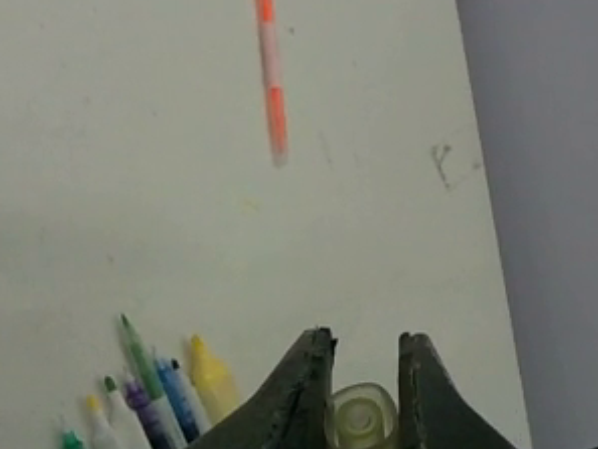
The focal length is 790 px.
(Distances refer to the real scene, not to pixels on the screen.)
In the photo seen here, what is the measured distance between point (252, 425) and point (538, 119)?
0.766m

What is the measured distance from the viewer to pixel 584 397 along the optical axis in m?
0.748

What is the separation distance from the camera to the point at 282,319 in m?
0.503

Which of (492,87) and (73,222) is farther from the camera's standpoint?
(492,87)

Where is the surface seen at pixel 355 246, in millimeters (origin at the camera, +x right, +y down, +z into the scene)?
(43, 16, 582)

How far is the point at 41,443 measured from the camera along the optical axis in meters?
0.366

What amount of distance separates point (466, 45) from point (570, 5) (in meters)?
0.128

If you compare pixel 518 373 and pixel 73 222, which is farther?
pixel 518 373

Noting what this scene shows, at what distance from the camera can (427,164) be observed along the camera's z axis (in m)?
0.694

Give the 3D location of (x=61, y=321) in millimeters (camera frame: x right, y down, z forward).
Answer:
(-109, 45, 387)

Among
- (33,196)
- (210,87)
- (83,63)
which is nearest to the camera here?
(33,196)

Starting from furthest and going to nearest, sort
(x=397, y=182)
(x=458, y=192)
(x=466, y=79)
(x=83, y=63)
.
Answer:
(x=466, y=79) → (x=458, y=192) → (x=397, y=182) → (x=83, y=63)

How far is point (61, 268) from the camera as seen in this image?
0.394 meters

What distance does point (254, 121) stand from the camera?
52.6 cm

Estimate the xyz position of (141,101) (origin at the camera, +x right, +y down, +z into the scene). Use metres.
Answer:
(-0.086, -0.069, 0.457)

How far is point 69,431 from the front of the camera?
0.373 metres

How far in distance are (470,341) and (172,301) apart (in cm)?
33.0

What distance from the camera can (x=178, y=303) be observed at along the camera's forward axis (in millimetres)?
443

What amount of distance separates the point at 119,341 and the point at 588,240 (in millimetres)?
518

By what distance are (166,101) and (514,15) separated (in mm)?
508

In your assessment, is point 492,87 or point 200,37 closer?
point 200,37

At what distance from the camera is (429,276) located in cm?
65.2

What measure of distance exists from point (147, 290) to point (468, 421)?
13.62 inches
